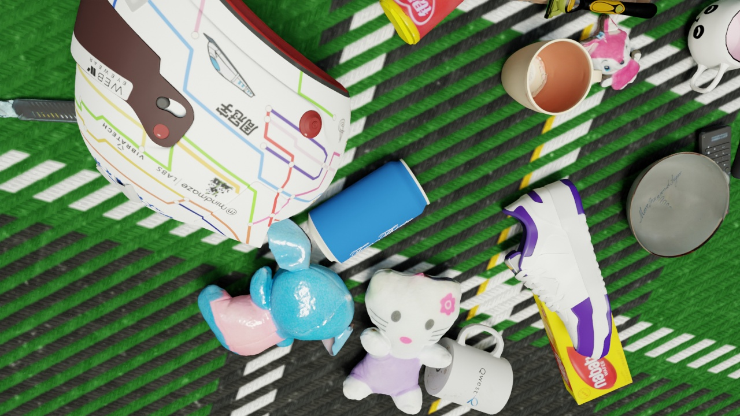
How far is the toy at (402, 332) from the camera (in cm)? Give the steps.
Edges: (438, 277), (404, 413)
Real span ≈ 19.4 cm
Span in the image = sqrt((438 - 404)^2 + (413 - 277)^2) = 140 px
Focal length ≈ 530 px
Distance from the camera = focal length * real span / span in the image = 530 * 19.4 / 140 = 73.4 cm
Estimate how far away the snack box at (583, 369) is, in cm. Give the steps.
Edges: (540, 300), (577, 403)
Real span ≈ 16.6 cm
Span in the image = sqrt((577 - 540)^2 + (403 - 300)^2) = 109 px
Distance from the camera = focal length * real span / span in the image = 530 * 16.6 / 109 = 80.7 cm
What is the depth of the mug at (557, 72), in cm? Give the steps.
Edges: (501, 76), (601, 76)
Real span ≈ 12.3 cm
Span in the image = 601 - 501 = 100 px
Distance from the camera = focal length * real span / span in the image = 530 * 12.3 / 100 = 65.2 cm
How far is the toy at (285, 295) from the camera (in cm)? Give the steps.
Edges: (268, 239), (353, 330)
Real span ≈ 15.9 cm
Span in the image = sqrt((353 - 268)^2 + (330 - 239)^2) = 125 px
Distance from the camera = focal length * real span / span in the image = 530 * 15.9 / 125 = 67.4 cm
